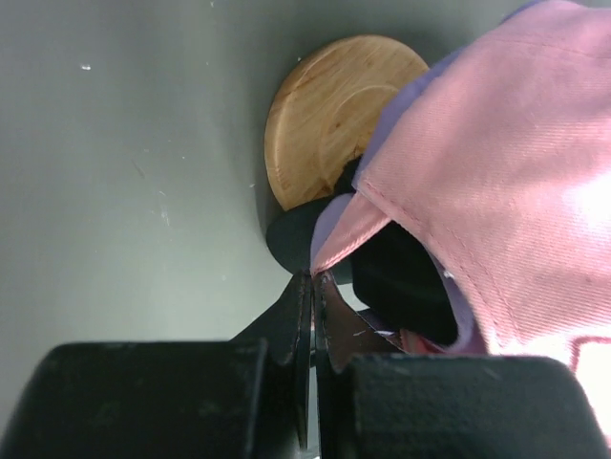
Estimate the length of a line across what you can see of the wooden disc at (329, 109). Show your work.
True size: about 12.9 cm
Edges: (271, 184), (385, 37)
Size in the image = sqrt((385 - 271)^2 + (184 - 37)^2) = 186 px
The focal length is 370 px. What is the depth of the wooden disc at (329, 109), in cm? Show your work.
Depth = focal length * true size / size in the image = 370 * 12.9 / 186 = 25.7 cm
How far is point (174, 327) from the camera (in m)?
0.277
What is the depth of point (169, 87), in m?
0.226
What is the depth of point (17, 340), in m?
0.232
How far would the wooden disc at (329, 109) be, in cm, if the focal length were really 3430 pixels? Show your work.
Depth = focal length * true size / size in the image = 3430 * 12.9 / 186 = 237.9 cm
